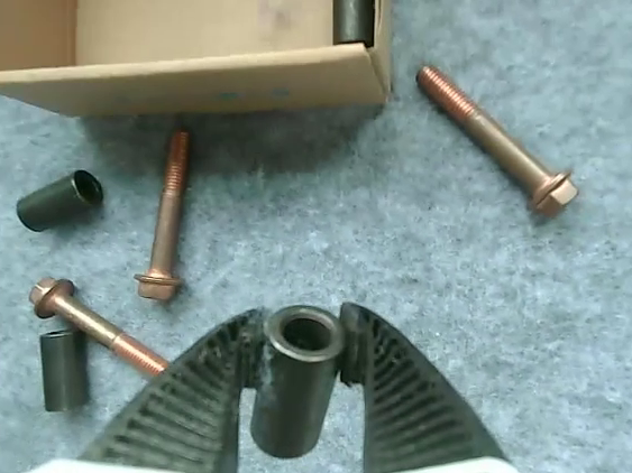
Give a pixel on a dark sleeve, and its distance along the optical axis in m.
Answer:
[294, 396], 0.114 m

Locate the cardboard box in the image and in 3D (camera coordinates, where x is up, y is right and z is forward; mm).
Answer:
(186, 80), at (55, -45, 179)

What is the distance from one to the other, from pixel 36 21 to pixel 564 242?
23.5 centimetres

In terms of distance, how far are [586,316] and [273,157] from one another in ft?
0.45

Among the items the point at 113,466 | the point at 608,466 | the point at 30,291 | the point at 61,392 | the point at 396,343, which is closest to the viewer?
the point at 113,466

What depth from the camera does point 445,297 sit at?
0.20m

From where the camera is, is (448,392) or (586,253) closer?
(448,392)

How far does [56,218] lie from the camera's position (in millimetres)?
236

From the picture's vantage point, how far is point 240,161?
0.22m

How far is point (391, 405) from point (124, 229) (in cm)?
18.2

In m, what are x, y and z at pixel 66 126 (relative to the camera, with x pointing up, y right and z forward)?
(0.053, -0.120, 0.248)

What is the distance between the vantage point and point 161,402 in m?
0.09

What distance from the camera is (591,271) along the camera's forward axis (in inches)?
7.16

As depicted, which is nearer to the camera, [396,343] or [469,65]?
[396,343]

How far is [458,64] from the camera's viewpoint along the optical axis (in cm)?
19.6

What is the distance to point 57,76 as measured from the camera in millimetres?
185

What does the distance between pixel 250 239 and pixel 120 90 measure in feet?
0.25

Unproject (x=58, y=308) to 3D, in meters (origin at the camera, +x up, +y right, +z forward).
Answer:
(-0.033, -0.116, 0.234)

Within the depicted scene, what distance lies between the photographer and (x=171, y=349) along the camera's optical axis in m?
0.23
